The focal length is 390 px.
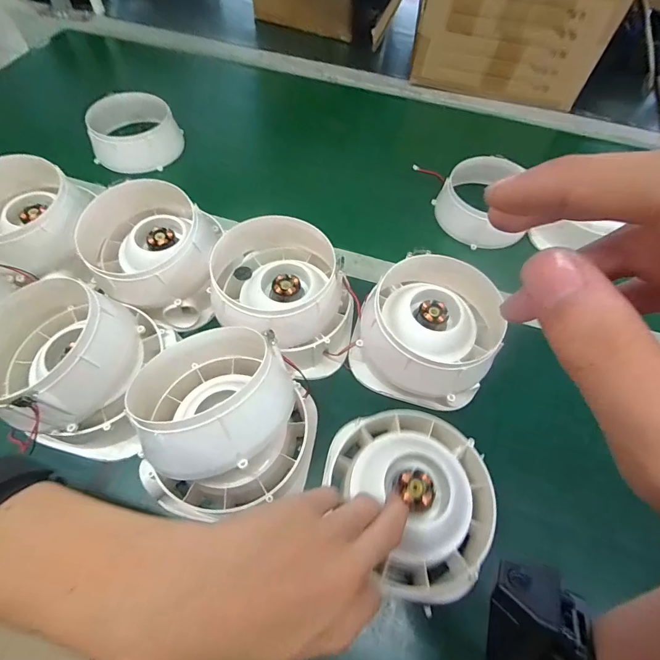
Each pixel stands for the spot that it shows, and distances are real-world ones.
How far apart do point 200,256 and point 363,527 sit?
0.281 m

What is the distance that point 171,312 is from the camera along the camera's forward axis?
0.407m

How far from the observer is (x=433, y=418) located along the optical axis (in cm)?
33.6

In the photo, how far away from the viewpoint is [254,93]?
101.7cm

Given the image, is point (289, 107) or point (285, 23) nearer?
point (285, 23)

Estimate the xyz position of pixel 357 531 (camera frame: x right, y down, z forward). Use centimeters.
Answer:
(1.5, 11.4, 21.9)

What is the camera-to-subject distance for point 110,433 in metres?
0.349

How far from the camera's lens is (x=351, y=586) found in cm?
19.6

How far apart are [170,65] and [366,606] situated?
1.100m

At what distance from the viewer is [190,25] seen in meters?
0.946

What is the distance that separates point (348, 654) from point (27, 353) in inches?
14.54

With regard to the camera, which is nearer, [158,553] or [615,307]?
[615,307]

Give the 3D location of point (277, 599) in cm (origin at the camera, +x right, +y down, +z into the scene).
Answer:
(-2.3, 11.9, 17.1)

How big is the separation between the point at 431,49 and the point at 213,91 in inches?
22.98

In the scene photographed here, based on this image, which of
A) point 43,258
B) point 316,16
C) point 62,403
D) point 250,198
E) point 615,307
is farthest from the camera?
point 250,198

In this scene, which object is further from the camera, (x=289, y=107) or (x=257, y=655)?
(x=289, y=107)

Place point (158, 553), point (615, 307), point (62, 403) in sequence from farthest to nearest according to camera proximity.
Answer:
point (62, 403) > point (158, 553) > point (615, 307)

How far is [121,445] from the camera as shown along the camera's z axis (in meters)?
0.351

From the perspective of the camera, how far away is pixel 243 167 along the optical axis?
1124 mm

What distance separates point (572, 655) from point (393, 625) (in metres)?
0.151

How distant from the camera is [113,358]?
1.031 feet

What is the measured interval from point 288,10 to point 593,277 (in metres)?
0.909

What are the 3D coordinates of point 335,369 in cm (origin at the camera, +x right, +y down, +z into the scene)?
(0.5, 4.1, 40.3)
